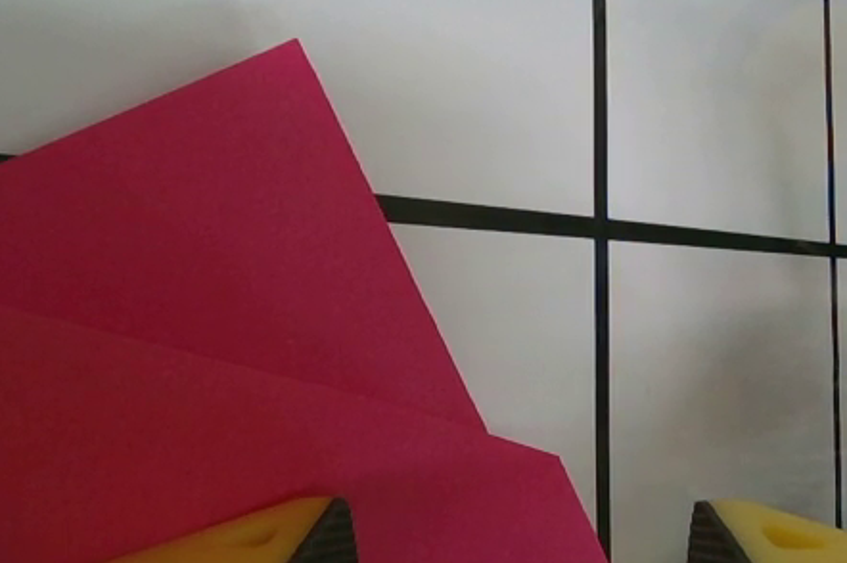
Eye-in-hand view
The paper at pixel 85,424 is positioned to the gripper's left.
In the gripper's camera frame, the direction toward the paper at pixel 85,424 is up.
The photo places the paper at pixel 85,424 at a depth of 7.4 cm.
